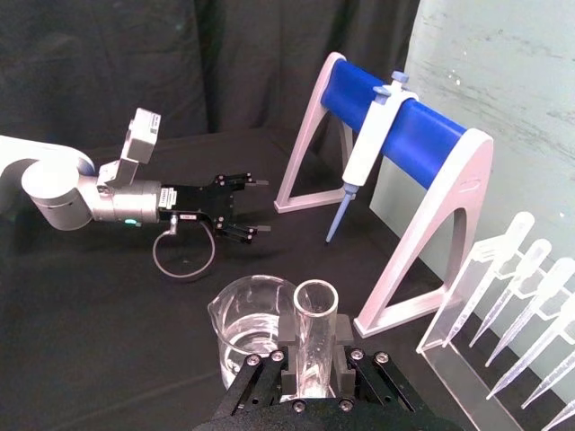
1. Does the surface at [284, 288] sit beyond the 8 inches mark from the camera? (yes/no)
Yes.
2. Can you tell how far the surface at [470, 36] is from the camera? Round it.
Around 29 inches.
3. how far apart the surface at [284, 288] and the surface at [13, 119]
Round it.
Around 28 inches.
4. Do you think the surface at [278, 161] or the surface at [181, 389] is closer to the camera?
The surface at [181, 389].
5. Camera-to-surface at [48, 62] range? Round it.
Around 27 inches.
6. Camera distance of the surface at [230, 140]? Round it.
Around 34 inches.
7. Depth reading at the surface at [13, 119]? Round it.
Around 28 inches.
